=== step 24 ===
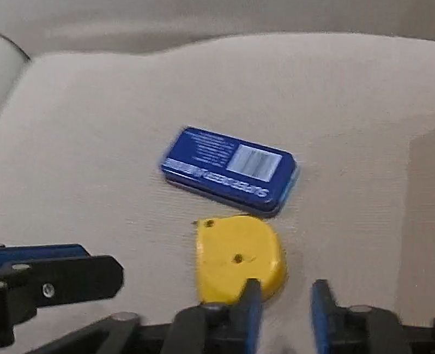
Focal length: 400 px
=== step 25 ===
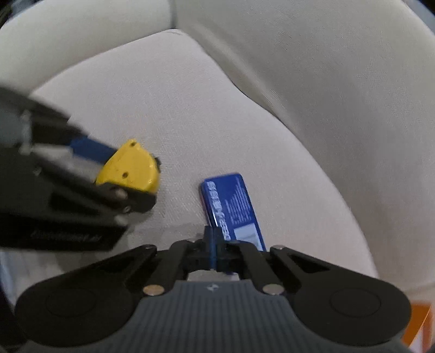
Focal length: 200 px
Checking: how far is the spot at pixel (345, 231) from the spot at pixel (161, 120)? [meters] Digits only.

0.262

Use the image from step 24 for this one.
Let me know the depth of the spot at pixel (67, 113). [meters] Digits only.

0.367

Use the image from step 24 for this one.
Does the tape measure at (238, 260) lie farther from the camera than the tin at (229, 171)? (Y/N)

N

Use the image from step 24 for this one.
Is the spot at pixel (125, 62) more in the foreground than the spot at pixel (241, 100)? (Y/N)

N

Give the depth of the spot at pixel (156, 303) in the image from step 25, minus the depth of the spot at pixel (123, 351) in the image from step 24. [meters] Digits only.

-0.028

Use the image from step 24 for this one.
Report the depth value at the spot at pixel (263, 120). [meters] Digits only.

0.292

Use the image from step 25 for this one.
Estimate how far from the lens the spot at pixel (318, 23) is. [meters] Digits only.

0.194

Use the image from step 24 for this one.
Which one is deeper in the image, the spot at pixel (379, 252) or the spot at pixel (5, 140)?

spot at pixel (5, 140)

